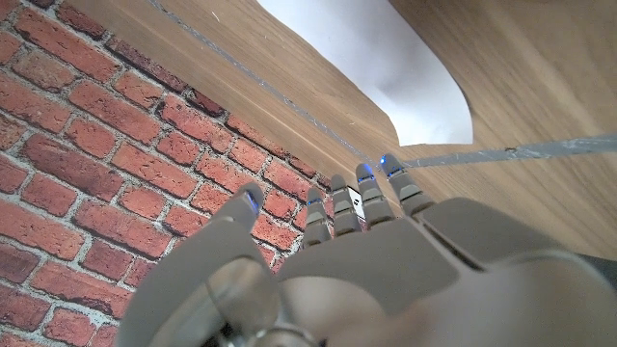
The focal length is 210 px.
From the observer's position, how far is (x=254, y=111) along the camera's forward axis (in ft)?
1.481

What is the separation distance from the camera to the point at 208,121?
1.784ft

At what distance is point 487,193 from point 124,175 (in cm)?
67.6

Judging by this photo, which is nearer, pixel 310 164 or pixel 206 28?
pixel 206 28

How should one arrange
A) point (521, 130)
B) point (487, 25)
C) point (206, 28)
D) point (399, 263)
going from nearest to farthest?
point (399, 263) < point (487, 25) < point (521, 130) < point (206, 28)

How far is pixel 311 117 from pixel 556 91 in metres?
0.254

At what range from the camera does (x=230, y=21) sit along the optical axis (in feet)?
0.779

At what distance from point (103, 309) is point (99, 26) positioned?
1.904ft

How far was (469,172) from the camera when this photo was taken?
0.251 meters

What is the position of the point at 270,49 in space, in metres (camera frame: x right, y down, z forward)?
(-0.038, -0.136, 0.244)

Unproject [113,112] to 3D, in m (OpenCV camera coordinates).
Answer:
(-0.433, -0.140, 0.487)

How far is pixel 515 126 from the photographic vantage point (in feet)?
0.557

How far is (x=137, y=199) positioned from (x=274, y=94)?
1.323 ft

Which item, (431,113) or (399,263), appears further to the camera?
(431,113)

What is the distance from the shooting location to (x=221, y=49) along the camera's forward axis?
301mm

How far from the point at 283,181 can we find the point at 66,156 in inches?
18.78

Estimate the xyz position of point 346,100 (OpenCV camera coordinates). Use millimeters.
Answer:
(51, -85, 253)

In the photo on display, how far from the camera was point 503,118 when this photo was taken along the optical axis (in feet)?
0.552

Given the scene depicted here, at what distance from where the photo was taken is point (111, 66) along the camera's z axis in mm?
491

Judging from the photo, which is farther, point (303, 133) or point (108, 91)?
point (108, 91)

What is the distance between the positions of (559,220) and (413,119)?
0.682 ft

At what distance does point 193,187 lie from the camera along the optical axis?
0.527 meters

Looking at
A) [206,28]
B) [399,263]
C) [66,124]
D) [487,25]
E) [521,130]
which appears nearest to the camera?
[399,263]
